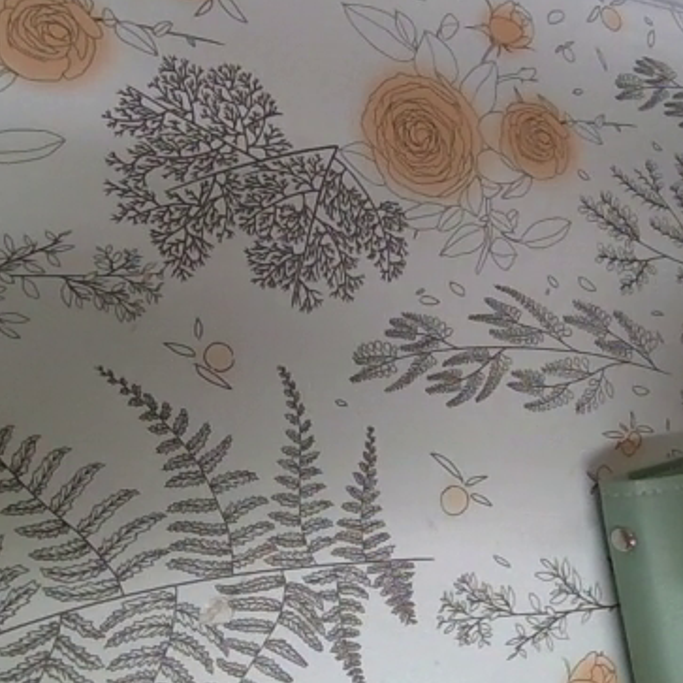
gripper to the pale green card holder at pixel x=665, y=510: go left or go right? -> Right.
How far should I advance the hand so its fingertips are level with the pale green card holder at pixel x=665, y=510? -> 8.7 cm.
